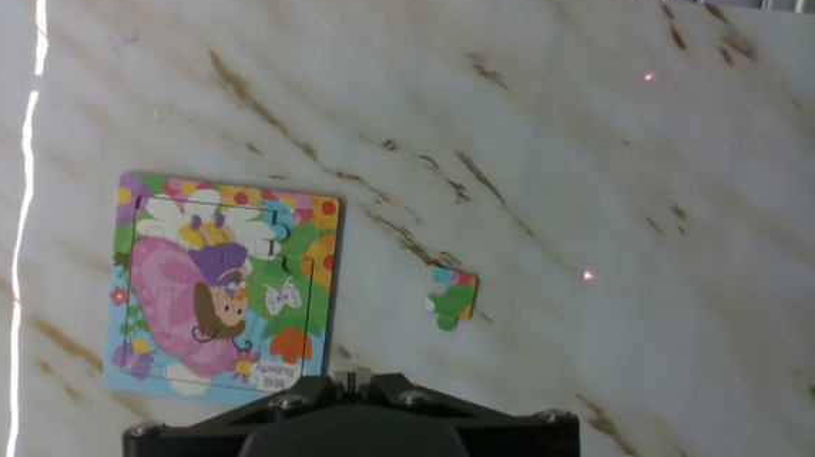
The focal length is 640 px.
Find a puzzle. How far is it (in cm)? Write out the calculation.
Location: (227, 247)
Edges: (206, 400), (232, 185)
Size in the image = √((232 − 206)² + (400 − 185)²) = 217 px
Physical size ≈ 14.9 cm
Distance from the camera = focal length × physical size ÷ size in the image = 640 × 14.9 ÷ 217 = 43.9 cm
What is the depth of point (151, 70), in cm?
42.6
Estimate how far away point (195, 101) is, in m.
0.43
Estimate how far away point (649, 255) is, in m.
0.41
